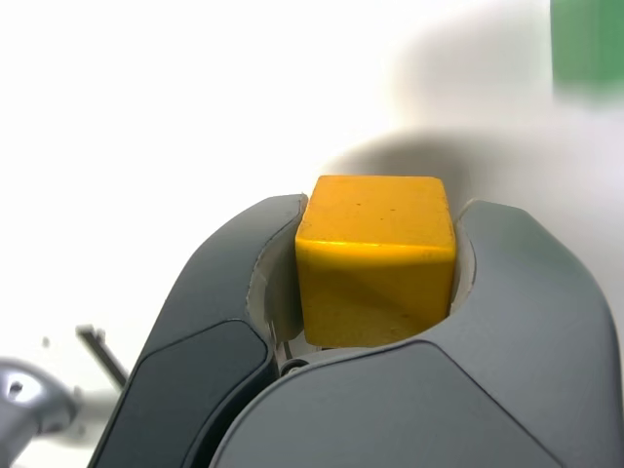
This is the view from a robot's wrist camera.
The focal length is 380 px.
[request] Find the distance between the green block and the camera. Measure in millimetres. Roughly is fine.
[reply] About 165 mm.
